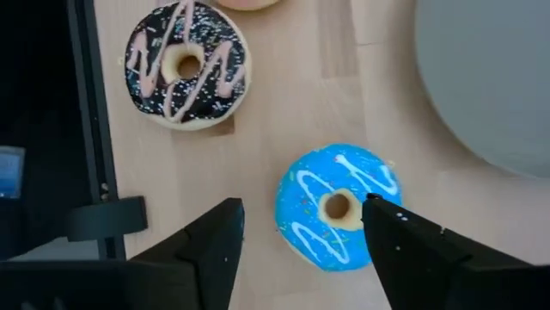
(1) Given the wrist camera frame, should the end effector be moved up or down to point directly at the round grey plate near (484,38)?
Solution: Up
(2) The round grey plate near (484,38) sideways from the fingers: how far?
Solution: Right: 13.2 centimeters
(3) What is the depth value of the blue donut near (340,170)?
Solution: 16.7 centimeters
